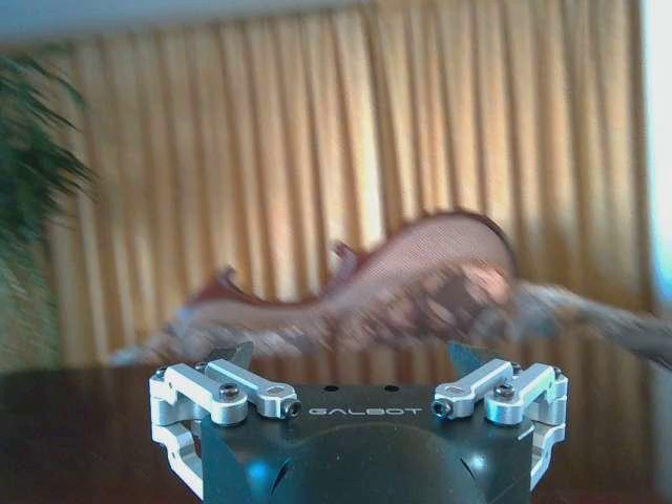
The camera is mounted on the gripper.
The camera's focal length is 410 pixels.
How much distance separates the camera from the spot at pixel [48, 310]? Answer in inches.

80.9

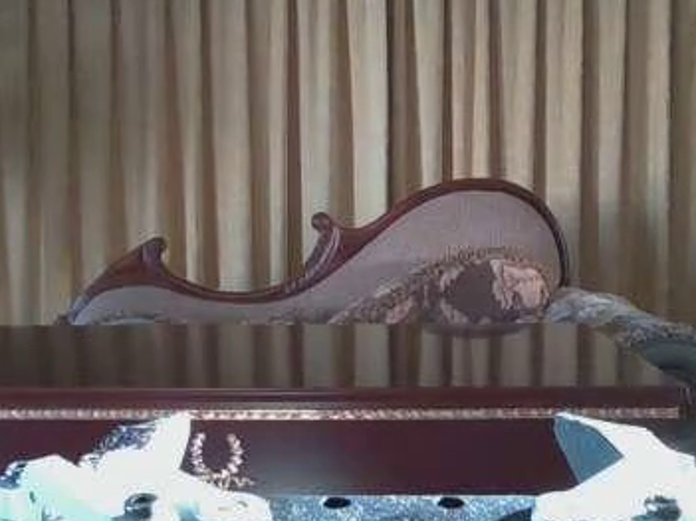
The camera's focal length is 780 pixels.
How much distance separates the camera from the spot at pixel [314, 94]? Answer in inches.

121.8

